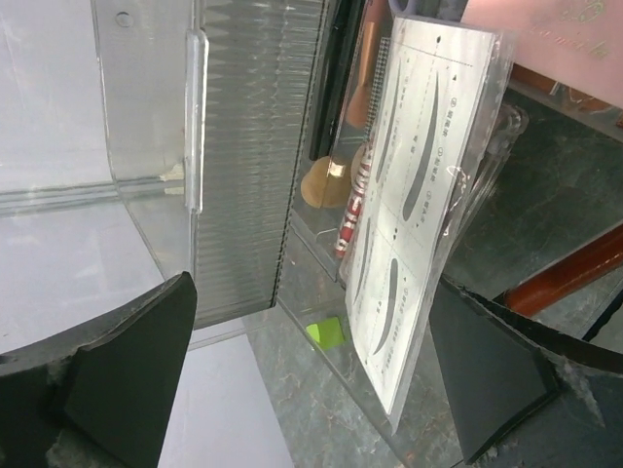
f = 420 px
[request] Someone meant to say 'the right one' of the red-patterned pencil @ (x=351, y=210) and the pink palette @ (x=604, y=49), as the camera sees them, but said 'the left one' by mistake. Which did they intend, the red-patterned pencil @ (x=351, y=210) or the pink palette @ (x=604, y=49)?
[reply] the pink palette
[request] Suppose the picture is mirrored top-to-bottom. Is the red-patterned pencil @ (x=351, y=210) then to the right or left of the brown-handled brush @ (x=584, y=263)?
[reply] left
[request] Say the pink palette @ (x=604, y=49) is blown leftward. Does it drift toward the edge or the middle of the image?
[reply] the middle
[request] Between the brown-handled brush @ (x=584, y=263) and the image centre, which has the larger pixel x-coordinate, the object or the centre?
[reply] the object
